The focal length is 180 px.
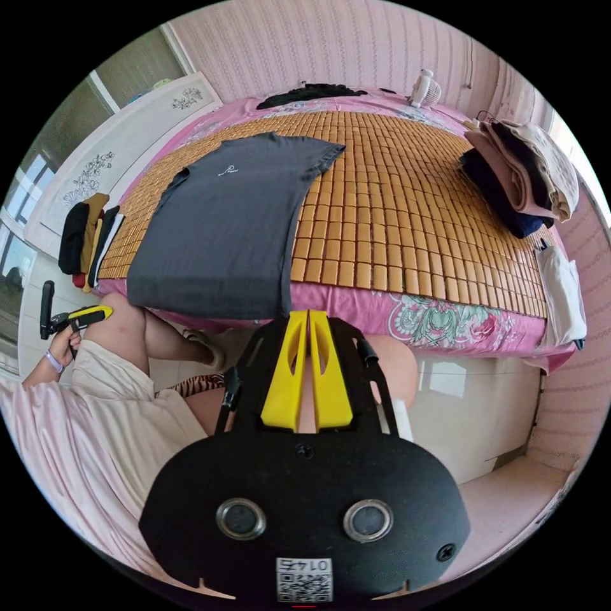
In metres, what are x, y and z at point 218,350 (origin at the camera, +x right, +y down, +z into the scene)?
(-0.410, 0.183, 0.766)

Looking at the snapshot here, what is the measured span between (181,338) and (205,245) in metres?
0.465

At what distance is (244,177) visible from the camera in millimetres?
365

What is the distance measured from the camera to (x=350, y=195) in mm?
304

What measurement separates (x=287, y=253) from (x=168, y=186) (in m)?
0.557

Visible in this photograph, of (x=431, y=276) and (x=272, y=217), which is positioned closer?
(x=431, y=276)

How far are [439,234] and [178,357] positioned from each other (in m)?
0.886

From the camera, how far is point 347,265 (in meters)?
0.262

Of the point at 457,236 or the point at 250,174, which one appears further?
the point at 250,174

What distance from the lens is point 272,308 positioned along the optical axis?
27.8 cm

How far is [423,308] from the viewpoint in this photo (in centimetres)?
23.9

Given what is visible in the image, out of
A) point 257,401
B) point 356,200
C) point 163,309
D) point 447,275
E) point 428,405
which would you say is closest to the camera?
point 257,401

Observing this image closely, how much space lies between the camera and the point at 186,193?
0.392m

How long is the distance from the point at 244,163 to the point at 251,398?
58.3 cm

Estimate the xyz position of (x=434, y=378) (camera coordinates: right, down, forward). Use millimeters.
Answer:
(616, 321, 689)

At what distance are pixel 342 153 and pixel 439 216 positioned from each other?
0.988 feet

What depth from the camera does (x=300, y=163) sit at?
35.7 cm

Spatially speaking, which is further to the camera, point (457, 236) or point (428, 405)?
point (428, 405)

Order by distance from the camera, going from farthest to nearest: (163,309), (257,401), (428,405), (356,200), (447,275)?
1. (428,405)
2. (163,309)
3. (356,200)
4. (447,275)
5. (257,401)

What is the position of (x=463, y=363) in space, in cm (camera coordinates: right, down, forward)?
(80.1, 26.7, 67.4)

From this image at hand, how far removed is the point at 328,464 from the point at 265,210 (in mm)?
377

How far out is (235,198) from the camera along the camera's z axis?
342 millimetres

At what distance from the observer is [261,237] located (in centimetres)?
29.5
